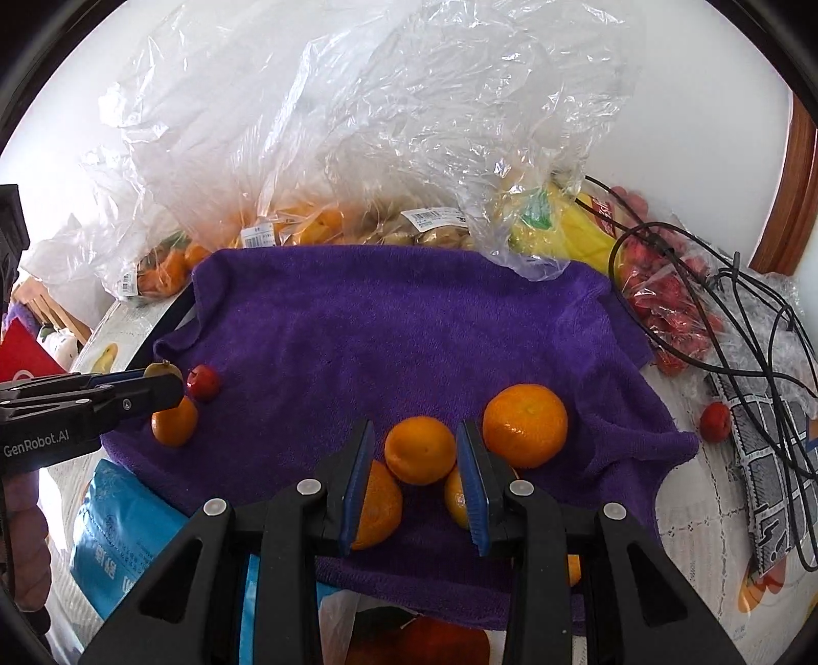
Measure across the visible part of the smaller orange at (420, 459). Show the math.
Actual size: about 3.1 cm
Opposite edges: (420, 416), (420, 485)
Size in the image = 485 - 416 = 69 px
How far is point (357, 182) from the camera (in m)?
0.21
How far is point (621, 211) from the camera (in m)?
0.23
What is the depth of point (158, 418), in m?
0.14
